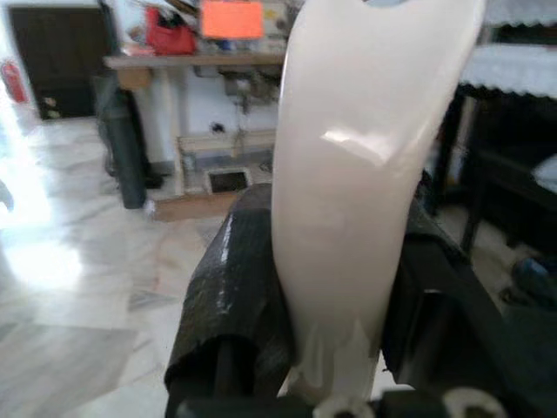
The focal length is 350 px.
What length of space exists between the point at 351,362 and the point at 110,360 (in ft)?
3.540

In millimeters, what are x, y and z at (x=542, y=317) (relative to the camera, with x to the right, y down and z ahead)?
(625, 269, 840)

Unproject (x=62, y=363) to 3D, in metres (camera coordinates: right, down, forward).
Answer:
(-0.583, 0.427, 0.943)

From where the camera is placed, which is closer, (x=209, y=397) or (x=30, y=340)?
(x=209, y=397)

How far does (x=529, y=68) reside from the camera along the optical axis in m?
1.072

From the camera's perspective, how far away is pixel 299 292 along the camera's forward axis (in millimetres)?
63

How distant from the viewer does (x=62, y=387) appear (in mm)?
890

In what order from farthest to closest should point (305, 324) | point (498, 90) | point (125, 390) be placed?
point (498, 90)
point (125, 390)
point (305, 324)

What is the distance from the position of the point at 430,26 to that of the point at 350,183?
0.121ft

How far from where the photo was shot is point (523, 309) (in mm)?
876

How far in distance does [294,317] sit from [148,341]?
1.085m

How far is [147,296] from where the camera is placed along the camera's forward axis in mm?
1169

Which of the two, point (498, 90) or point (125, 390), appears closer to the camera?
point (125, 390)

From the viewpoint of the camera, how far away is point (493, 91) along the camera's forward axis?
46.48 inches

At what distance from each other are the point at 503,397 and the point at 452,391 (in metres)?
0.011

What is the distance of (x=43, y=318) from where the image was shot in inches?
42.45

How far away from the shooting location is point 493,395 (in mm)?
82

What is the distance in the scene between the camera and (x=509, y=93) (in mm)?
1129

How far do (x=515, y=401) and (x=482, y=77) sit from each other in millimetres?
1382

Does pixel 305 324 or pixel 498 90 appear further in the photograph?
pixel 498 90

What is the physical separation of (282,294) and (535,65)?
1.324 meters

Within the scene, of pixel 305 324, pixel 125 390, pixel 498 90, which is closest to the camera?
pixel 305 324

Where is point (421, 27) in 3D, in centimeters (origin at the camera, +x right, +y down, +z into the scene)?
(3.0, -3.8, 7.5)
